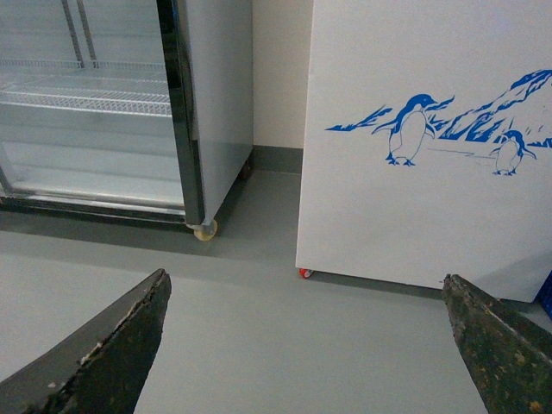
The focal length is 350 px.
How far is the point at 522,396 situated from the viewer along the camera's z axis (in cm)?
7.2

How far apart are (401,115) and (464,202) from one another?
20.1cm

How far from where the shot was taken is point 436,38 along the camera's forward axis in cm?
49.1

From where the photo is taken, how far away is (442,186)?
0.606 metres

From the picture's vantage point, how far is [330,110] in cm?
57.2

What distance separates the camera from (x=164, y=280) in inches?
3.74

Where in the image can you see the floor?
[260,328]

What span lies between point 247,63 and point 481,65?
0.685m

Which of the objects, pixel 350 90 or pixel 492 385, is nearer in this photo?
pixel 492 385

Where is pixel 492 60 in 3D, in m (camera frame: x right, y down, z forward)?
(0.312, -0.217, 0.490)

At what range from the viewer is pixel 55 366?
6.3cm

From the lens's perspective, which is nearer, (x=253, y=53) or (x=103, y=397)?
(x=103, y=397)

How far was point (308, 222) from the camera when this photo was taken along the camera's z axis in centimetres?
70.3

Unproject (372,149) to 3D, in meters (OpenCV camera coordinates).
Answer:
(0.166, -0.107, 0.592)

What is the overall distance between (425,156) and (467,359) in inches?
21.76

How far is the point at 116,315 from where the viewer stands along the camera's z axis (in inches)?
3.03

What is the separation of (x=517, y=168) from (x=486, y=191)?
0.058 metres

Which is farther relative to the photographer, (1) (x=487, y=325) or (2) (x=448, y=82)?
(2) (x=448, y=82)
